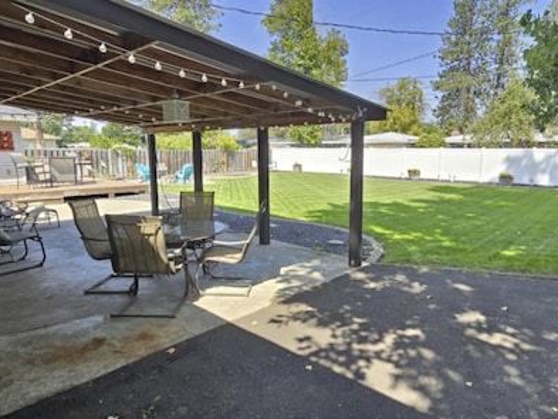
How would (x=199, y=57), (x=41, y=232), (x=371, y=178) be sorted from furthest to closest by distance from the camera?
(x=371, y=178) → (x=41, y=232) → (x=199, y=57)

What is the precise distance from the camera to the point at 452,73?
26.4 meters

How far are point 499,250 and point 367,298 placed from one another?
3.03 m

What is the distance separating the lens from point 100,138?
22.5 meters

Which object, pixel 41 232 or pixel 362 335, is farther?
pixel 41 232

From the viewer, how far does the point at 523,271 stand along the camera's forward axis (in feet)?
16.0

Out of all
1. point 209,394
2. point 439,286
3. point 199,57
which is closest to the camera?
point 209,394

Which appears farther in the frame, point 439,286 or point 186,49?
point 439,286

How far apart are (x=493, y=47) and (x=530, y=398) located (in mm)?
27915

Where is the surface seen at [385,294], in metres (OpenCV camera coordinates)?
(1.13, 0.90, 4.20)

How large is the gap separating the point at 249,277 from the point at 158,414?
2494 mm

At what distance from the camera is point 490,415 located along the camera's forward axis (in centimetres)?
227

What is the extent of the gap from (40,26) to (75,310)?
2448mm

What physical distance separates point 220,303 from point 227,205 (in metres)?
6.97

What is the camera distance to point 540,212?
923cm

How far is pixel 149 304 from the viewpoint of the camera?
4.05 metres

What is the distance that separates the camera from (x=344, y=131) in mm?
38953

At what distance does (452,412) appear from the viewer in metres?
2.31

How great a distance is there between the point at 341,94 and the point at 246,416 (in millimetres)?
3250

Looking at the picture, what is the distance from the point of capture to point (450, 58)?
26.2 meters

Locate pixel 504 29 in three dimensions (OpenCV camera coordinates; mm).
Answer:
(13573, -10818, 23513)

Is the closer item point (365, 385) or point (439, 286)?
point (365, 385)

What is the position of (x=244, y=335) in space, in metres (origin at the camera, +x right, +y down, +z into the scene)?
(-0.27, 1.03, 3.34)
